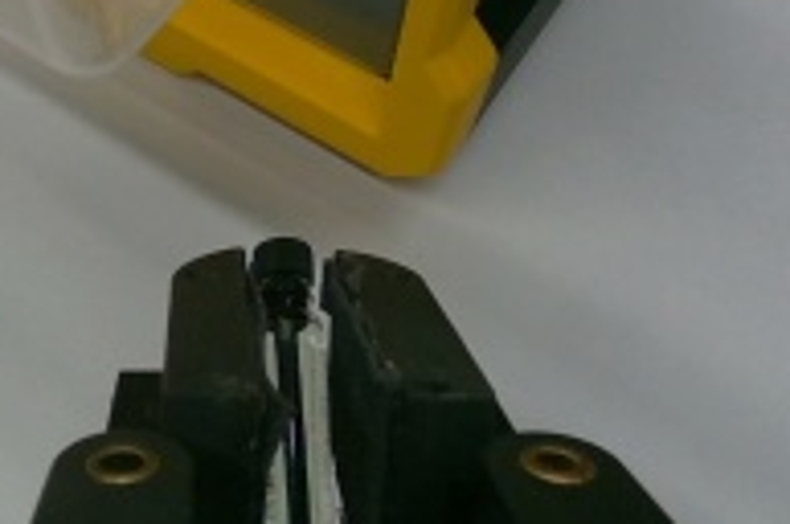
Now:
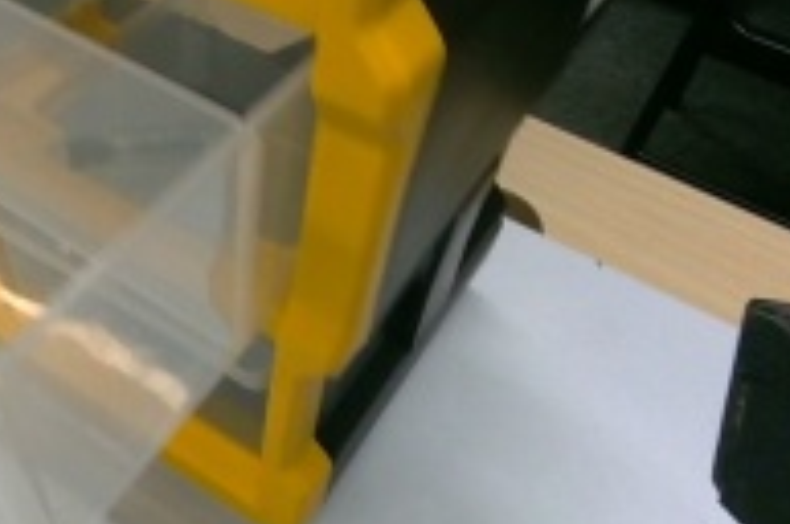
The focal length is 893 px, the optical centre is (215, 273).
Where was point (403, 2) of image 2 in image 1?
out of view
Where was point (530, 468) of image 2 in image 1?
[741, 105]
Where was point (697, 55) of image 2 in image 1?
out of view
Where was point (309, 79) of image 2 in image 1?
out of view
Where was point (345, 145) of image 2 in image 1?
out of view
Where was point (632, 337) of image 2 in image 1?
out of view
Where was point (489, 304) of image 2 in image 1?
out of view
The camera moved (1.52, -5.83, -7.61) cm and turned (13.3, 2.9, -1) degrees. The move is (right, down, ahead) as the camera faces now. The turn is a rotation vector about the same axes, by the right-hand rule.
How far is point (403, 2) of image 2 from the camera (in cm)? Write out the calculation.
Match in image 1: out of view, so can't triangulate
Depth ≈ 14.5 cm
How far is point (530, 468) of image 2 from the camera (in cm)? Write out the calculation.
Match in image 1: (741, 105)
Lens distortion: small
Corrected for the turn = (741, 105) rotated by (-13.3, -2.9, 1) degrees = (676, 324)
Parallax in x = 676 - 530 = 146 px
Pixels from centre = 676 - 215 = 461 px
Depth = (focal length × move right - pixels from centre × move ahead) / parallax = (893 × 1.52 - 461 × (-7.61)) / 146 = (1357.36 - (-3508.21)) / 146 = 4865.57 / 146 = 33.3 cm
